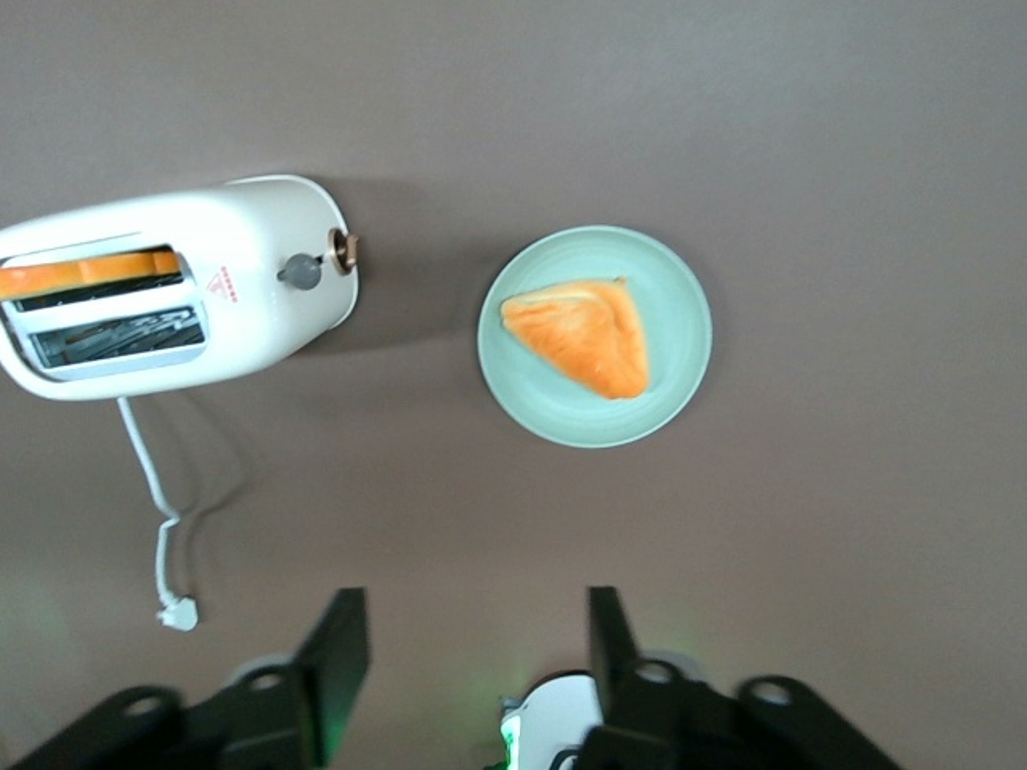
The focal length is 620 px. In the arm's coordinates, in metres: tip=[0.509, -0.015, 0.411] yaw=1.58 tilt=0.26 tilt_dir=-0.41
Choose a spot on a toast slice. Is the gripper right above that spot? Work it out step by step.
Toast slice: pixel (580, 324)
Where the gripper would land: (560, 281)
Offset right in the picture ~ 0.018 m
Offset up in the picture ~ -0.029 m
Picture right, in the arm's axes = (cos(yaw), sin(yaw)) = (cos(1.58), sin(1.58)) = (-0.009, 1.000)
Picture up, in the arm's axes = (-sin(yaw), cos(yaw)) = (-1.000, -0.009)
Move = offset right * picture right + offset up * picture up = 0.018 * (-0.009, 1.000) + (-0.029) * (-1.000, -0.009) = (0.029, 0.018) m
Goal = tip + move = (0.509, -0.015) + (0.029, 0.018) = (0.538, 0.003) m
Distance to move = sqrt(0.029**2 + 0.018**2) = 0.034 m
Lined up (within 0.02 m)? 0.034 >= 0.02, so no
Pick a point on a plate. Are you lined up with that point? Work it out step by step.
Plate: pixel (548, 401)
Where the gripper would land: (560, 281)
Offset right in the picture ~ -0.011 m
Offset up in the picture ~ -0.113 m
Picture right, in the arm's axes = (cos(yaw), sin(yaw)) = (cos(1.58), sin(1.58)) = (-0.009, 1.000)
Picture up, in the arm's axes = (-sin(yaw), cos(yaw)) = (-1.000, -0.009)
Move = offset right * picture right + offset up * picture up = -0.011 * (-0.009, 1.000) + (-0.113) * (-1.000, -0.009) = (0.113, -0.010) m
Goal = tip + move = (0.509, -0.015) + (0.113, -0.010) = (0.622, -0.025) m
Distance to move = sqrt(0.113**2 + (-0.010)**2) = 0.113 m
Lined up (within 0.02 m)? 0.113 >= 0.02, so no
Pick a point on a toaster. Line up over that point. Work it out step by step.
Toaster: pixel (254, 255)
Where the gripper would land: (560, 281)
Offset right in the picture ~ -0.190 m
Offset up in the picture ~ 0.047 m
Picture right, in the arm's axes = (cos(yaw), sin(yaw)) = (cos(1.58), sin(1.58)) = (-0.009, 1.000)
Picture up, in the arm's axes = (-sin(yaw), cos(yaw)) = (-1.000, -0.009)
Move = offset right * picture right + offset up * picture up = -0.190 * (-0.009, 1.000) + 0.047 * (-1.000, -0.009) = (-0.045, -0.190) m
Goal = tip + move = (0.509, -0.015) + (-0.045, -0.190) = (0.464, -0.205) m
Distance to move = sqrt((-0.045)**2 + (-0.190)**2) = 0.195 m
Lined up to begin with (within 0.02 m)? 0.195 >= 0.02, so no
